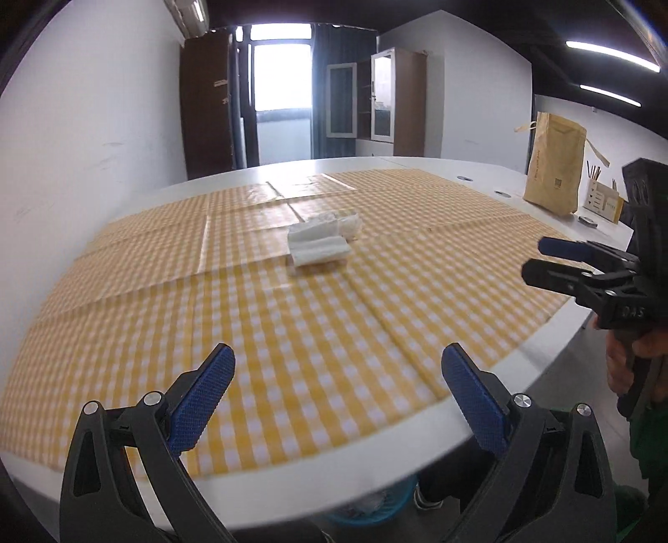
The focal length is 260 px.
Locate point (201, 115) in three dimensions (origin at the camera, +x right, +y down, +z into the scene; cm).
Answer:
(-118.9, -141.7, 169.0)

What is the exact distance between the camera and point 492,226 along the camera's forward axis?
1.554ft

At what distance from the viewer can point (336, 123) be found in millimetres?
2908

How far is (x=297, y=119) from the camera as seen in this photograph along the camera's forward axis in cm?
305.7

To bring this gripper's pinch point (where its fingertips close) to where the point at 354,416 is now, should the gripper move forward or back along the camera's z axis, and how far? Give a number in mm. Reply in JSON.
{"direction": "forward", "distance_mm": 38}

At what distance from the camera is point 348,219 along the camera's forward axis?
378mm

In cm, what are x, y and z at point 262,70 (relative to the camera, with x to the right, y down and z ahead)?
(-98.1, -274.1, 248.2)

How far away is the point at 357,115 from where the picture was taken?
9.040 feet

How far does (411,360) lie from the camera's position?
210mm

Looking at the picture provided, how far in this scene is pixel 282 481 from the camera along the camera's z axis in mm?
124

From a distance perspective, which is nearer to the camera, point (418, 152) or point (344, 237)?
point (344, 237)

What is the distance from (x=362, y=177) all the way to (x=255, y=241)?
20.06 inches

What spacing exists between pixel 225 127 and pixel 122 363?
2.305m

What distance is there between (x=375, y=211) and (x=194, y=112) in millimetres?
2180

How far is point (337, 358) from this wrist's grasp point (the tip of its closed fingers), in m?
0.090

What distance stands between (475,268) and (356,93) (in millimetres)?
3219

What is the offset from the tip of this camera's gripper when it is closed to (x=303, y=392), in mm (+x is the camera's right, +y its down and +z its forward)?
(-26, 54, 55)

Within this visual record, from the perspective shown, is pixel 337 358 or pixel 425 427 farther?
pixel 337 358

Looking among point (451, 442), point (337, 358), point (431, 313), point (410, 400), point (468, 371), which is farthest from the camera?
point (431, 313)

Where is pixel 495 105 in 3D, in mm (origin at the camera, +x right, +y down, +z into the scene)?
(1832, -1991, 2046)

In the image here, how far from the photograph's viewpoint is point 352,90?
8.534 ft

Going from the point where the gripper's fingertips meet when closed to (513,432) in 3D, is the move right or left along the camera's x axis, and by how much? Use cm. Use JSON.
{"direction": "right", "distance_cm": 5.3}

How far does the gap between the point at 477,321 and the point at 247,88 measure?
3545 millimetres

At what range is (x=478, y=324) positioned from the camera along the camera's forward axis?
0.241m

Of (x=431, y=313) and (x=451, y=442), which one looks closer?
(x=451, y=442)

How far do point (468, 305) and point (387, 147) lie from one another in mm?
2578

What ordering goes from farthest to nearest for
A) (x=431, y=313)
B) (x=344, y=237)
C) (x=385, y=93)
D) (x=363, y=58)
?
(x=363, y=58) > (x=385, y=93) > (x=344, y=237) > (x=431, y=313)
